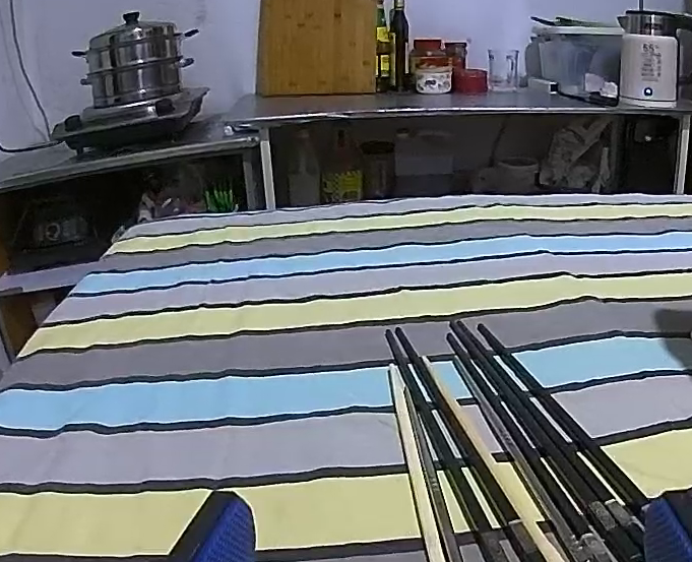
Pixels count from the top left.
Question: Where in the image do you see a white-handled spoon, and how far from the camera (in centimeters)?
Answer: not in view

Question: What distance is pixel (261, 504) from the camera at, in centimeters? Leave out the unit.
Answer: 28.5

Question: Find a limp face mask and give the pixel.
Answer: not in frame

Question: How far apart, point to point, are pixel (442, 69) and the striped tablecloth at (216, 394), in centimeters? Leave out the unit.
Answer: 141.2

